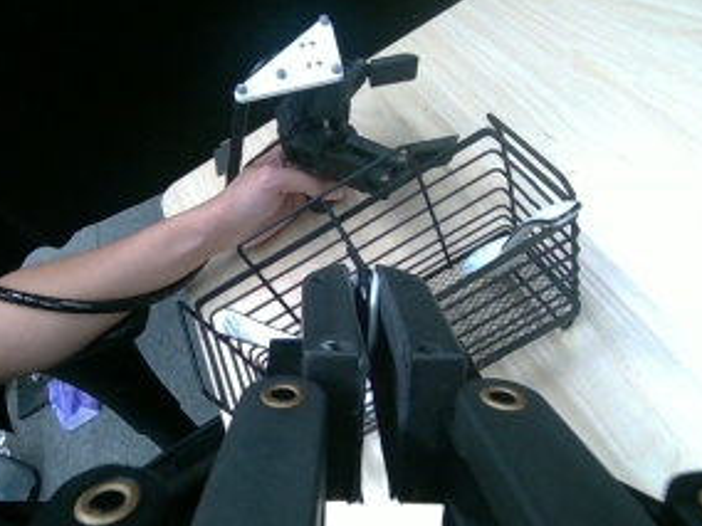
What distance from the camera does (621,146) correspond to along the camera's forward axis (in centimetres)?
43.3

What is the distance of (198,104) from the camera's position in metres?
1.14

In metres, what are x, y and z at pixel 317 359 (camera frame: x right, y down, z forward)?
(-0.005, 0.014, 0.076)

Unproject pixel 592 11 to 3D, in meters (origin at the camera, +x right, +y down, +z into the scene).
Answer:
(0.225, -0.237, 0.525)

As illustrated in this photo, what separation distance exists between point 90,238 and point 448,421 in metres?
1.69

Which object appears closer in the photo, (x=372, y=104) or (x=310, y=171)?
(x=310, y=171)

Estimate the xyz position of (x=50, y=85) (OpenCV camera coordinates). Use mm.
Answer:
(-600, -356, 1026)

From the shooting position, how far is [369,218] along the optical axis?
18.83 inches

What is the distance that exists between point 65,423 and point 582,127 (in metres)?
1.33

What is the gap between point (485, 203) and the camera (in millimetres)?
446

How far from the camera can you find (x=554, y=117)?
1.544ft

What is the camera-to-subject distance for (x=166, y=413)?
644mm

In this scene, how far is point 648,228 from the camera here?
38.9cm

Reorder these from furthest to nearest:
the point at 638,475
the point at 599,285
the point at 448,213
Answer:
1. the point at 448,213
2. the point at 599,285
3. the point at 638,475

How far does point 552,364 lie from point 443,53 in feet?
1.16

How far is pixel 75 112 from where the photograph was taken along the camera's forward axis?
3.582ft

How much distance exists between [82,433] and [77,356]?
3.288 ft

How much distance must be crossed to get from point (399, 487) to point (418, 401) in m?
0.01

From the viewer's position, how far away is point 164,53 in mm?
1017

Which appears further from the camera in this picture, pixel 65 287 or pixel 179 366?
pixel 179 366

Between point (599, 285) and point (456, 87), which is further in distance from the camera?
point (456, 87)

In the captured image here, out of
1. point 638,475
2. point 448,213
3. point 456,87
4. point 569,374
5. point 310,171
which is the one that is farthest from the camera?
point 456,87

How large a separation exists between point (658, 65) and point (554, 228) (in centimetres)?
29.4
